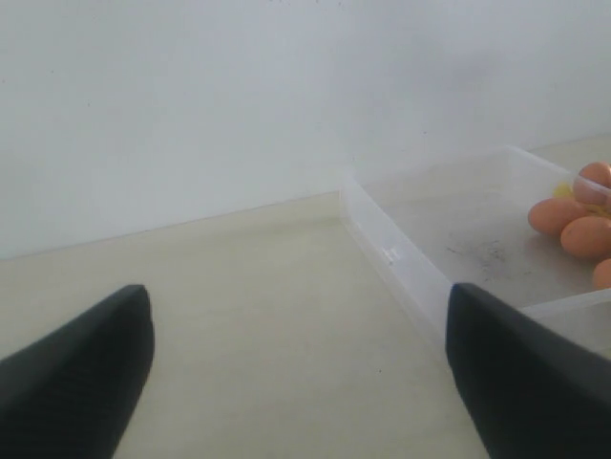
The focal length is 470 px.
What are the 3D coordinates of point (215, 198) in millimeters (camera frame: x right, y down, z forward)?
(-118, -13, 625)

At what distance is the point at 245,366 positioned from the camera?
391mm

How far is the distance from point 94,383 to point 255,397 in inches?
11.43

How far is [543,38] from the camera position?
2.072ft

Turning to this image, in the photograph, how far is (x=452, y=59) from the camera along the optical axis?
614 millimetres

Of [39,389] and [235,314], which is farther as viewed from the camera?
[235,314]

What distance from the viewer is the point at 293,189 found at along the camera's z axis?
64.8 cm

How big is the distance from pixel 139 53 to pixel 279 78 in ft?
0.52

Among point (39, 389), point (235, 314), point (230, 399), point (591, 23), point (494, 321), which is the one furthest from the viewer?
point (591, 23)

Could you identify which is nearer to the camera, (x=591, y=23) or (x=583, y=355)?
(x=583, y=355)

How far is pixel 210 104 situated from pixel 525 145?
466mm

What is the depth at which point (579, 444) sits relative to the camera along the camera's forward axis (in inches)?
2.59

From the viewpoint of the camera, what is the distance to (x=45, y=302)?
1.678ft

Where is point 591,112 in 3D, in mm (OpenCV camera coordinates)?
(428, -143, 707)

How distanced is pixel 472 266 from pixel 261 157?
29.2 cm

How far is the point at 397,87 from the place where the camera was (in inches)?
24.15

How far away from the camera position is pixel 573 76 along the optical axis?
0.67m

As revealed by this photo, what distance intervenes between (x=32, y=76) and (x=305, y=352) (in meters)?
0.41

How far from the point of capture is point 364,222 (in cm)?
51.3

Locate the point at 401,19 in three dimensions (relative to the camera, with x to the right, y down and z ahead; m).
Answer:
(0.119, -0.228, 0.573)

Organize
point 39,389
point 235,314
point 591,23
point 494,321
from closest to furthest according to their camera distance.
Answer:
point 39,389 < point 494,321 < point 235,314 < point 591,23

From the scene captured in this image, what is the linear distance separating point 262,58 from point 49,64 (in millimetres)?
229

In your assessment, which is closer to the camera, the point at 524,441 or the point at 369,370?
the point at 524,441
